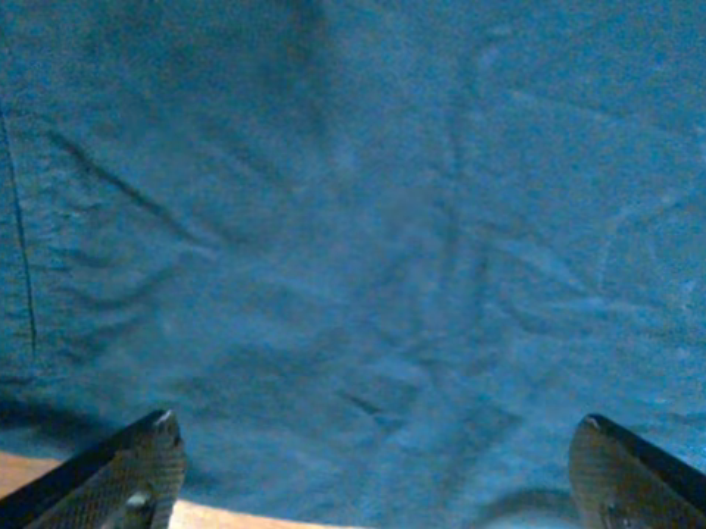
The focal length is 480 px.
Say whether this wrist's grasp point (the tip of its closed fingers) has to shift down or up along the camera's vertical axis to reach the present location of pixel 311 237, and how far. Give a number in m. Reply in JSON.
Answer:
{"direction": "up", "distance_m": 0.047}

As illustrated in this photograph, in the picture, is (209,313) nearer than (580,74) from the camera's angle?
No

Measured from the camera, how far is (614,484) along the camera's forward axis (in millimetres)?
77

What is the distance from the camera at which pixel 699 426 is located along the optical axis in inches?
8.18

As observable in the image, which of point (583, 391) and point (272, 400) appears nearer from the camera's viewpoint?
point (583, 391)

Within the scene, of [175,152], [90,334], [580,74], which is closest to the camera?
[580,74]

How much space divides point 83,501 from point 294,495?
19.5 centimetres

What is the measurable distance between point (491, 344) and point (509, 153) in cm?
8.6

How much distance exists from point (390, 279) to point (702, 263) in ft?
0.443

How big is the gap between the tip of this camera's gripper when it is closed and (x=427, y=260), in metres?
0.128

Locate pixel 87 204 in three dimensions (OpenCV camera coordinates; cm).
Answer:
(-12.5, -2.8, 23.0)

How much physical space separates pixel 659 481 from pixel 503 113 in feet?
0.547

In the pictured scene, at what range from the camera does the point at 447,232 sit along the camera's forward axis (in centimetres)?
21.1

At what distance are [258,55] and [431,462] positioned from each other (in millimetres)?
203

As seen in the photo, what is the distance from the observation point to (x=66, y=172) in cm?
22.7

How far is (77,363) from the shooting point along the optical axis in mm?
244

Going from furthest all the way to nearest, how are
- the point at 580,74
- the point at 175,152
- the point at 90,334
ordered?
1. the point at 90,334
2. the point at 175,152
3. the point at 580,74

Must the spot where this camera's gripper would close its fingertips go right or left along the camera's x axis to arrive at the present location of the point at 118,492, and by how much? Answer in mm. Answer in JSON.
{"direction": "left", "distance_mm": 40}

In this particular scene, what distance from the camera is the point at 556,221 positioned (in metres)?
0.202

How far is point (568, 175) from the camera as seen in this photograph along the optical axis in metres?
0.199

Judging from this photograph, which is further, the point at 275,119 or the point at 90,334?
the point at 90,334

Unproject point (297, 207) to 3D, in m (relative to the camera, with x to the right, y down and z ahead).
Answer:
(-0.025, -0.026, 0.220)

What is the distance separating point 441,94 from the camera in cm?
20.3

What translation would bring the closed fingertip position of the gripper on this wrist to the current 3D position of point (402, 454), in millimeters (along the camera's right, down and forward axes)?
(19, 57, 135)

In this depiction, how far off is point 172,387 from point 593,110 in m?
0.232

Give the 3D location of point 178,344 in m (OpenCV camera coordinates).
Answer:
(-0.085, 0.039, 0.237)

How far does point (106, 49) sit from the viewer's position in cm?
21.3
